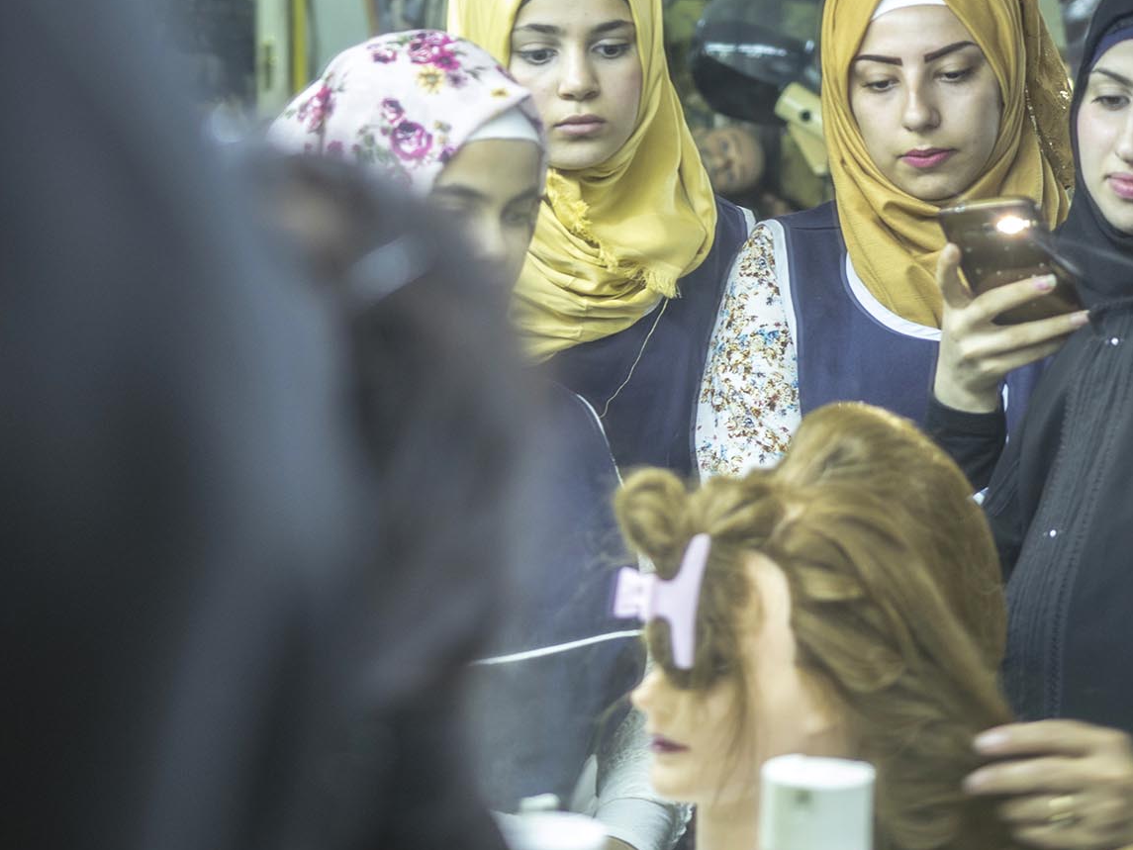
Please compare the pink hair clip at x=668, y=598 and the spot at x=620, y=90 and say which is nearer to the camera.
The pink hair clip at x=668, y=598 is closer.

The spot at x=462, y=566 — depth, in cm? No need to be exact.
About 127 centimeters.

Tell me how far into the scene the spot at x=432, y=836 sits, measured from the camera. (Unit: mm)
Its depth is about 1267 millimeters.

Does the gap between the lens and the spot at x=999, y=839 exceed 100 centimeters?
yes

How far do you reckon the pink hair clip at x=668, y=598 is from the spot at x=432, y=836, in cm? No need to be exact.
Somewhere around 57 centimeters.

